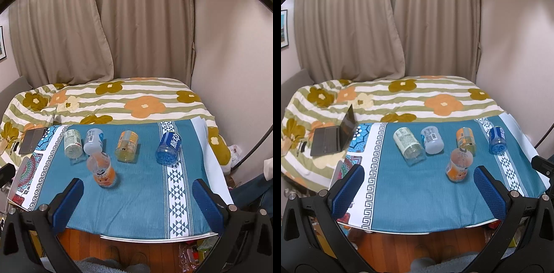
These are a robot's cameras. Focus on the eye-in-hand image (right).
The orange cup near <459, 167> — depth in m? Number only.
0.290
Say the depth of the point at <489, 119>. [m] Number only.
0.540
What's the z-distance of the point at <374, 191> from the camera in m? Number only.
0.329
Which is at a greater distance from the camera, the point at <341, 117> or the point at <354, 225>?
point at <341, 117>
Identify whichever of the point at <337, 137> and the point at <488, 181> lies farther from the camera.
point at <337, 137>
